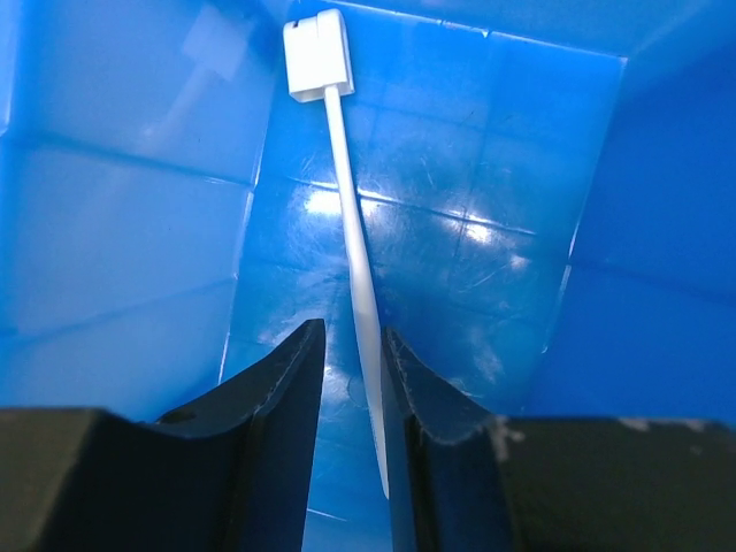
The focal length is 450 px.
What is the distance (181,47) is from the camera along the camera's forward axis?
111 millimetres

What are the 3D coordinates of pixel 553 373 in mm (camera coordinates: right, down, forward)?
(69, 34, 166)

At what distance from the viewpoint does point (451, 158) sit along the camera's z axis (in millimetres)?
170

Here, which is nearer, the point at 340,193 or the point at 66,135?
the point at 66,135

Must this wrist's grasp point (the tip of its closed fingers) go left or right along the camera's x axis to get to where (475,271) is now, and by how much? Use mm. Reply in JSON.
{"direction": "right", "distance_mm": 47}

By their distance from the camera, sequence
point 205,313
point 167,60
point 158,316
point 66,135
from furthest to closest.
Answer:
point 205,313
point 158,316
point 167,60
point 66,135

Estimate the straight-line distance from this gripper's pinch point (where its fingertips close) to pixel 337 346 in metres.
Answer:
0.036

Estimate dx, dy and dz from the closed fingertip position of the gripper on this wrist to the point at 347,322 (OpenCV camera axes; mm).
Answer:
(-2, 0, 33)

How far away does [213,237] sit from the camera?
0.155 m

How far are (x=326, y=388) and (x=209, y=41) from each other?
13.0 centimetres

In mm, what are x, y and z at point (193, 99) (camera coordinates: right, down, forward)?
(-47, -50, 123)

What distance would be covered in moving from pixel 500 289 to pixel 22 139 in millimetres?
150

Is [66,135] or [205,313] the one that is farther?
[205,313]

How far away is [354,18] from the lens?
167 mm

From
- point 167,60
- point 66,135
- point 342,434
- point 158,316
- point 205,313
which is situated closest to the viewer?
point 66,135

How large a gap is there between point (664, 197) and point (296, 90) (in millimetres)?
123

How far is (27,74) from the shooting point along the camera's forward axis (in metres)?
0.074

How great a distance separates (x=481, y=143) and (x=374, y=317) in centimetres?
7.7

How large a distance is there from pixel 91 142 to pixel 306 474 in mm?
89

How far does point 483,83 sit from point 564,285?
0.081m

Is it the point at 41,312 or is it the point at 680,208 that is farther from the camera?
the point at 680,208

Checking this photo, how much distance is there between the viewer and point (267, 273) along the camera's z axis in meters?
0.184

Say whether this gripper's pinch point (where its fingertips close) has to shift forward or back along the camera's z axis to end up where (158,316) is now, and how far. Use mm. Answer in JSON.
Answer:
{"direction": "back", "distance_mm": 18}

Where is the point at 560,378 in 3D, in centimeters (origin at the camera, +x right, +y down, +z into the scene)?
(7.0, 3.5, 16.1)

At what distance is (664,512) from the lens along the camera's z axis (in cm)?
2.9

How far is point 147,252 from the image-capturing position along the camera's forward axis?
0.389 ft

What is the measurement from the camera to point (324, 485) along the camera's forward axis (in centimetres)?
19.3
